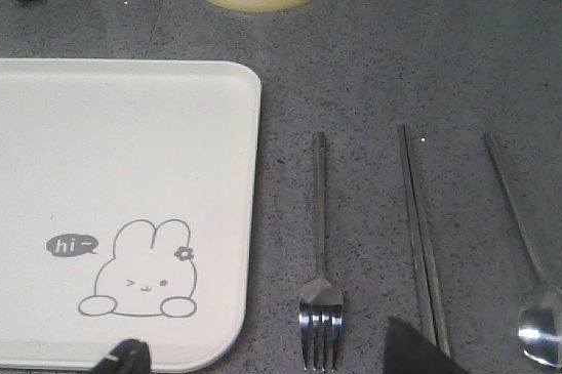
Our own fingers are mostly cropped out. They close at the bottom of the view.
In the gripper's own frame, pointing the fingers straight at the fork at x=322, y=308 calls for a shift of 3.0cm to the right and 6.6cm down.
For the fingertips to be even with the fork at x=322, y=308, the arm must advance 14.9cm.
